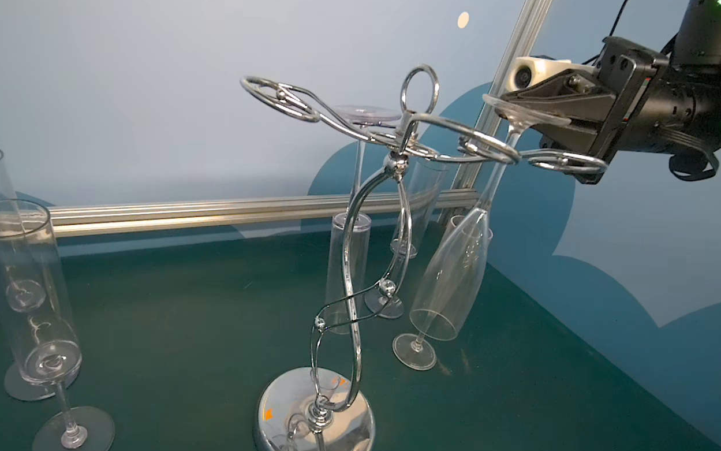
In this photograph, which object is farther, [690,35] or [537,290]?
[537,290]

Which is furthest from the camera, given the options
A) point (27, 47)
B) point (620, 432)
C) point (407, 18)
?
point (407, 18)

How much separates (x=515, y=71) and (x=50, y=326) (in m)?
0.481

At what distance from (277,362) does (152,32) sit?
42.8 cm

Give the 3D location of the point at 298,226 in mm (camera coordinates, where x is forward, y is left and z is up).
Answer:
(771, 127, -8)

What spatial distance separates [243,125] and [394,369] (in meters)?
0.424

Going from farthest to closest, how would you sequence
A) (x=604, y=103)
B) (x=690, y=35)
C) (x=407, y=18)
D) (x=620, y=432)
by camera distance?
(x=407, y=18) → (x=620, y=432) → (x=690, y=35) → (x=604, y=103)

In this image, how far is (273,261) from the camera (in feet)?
2.185

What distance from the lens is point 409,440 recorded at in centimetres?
45.2

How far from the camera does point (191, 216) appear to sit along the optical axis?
0.605 m

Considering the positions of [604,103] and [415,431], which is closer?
[604,103]

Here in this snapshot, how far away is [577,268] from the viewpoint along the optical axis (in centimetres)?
78.0

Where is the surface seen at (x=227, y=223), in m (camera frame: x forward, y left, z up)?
(0.676, 0.240, -0.001)

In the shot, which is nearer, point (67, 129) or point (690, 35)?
point (690, 35)

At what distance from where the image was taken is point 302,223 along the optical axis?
77.0 cm

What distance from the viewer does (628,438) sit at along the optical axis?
0.563m

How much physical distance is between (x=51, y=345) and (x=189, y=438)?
17.3 cm

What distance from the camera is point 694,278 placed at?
0.644m

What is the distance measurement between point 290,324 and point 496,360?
331 mm

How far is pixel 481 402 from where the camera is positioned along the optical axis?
53.6 centimetres

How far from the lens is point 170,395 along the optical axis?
1.340 ft

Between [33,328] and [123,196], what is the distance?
1.172ft

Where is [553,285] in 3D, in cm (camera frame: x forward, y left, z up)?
(81.4, -38.6, -11.9)
